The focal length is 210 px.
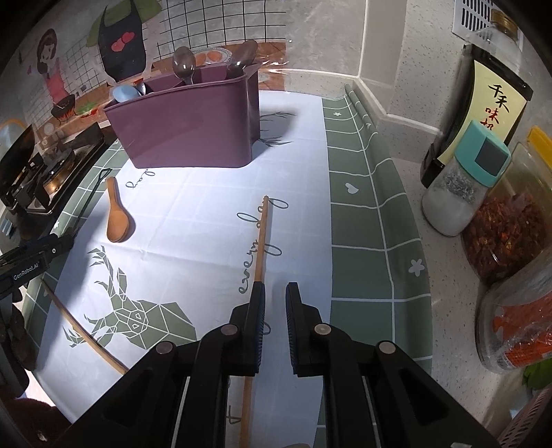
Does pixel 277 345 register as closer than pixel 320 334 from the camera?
No

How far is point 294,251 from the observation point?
6.70 inches

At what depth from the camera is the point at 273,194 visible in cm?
20.6

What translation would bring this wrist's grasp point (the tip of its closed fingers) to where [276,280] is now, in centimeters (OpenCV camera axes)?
(0.0, -0.2, 2.7)

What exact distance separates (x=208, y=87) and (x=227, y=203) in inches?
4.46

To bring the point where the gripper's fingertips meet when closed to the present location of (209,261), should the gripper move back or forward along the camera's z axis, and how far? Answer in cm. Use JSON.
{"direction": "forward", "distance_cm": 3.7}

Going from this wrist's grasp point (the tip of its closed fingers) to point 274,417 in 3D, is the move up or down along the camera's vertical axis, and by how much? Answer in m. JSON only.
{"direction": "down", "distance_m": 0.084}

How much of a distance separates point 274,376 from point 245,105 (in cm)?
22.6

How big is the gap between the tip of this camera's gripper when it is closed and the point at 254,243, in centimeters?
5.7

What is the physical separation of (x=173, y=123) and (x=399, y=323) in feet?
0.904

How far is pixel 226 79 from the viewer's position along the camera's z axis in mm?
189

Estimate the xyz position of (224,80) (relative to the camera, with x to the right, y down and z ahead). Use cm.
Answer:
(-4.3, -13.1, 14.2)

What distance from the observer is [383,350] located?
61 millimetres

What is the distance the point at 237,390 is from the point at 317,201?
0.573ft

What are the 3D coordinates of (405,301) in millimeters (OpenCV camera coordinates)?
(100, 51, 135)

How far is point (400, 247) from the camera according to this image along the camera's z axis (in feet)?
0.514

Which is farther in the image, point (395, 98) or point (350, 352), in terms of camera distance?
point (395, 98)

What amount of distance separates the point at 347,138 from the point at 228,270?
0.238m

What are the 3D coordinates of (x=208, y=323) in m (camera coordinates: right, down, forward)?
(-0.048, 0.064, 0.139)

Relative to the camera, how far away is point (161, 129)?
0.188 m

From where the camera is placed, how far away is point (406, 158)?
24.4 centimetres

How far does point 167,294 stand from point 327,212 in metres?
0.157

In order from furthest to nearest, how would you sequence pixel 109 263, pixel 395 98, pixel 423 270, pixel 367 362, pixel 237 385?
1. pixel 395 98
2. pixel 109 263
3. pixel 423 270
4. pixel 237 385
5. pixel 367 362

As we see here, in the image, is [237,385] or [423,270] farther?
[423,270]

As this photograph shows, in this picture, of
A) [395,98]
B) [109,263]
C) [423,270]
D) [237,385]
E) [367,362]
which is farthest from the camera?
[395,98]

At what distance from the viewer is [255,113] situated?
219mm

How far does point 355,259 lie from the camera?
164 millimetres
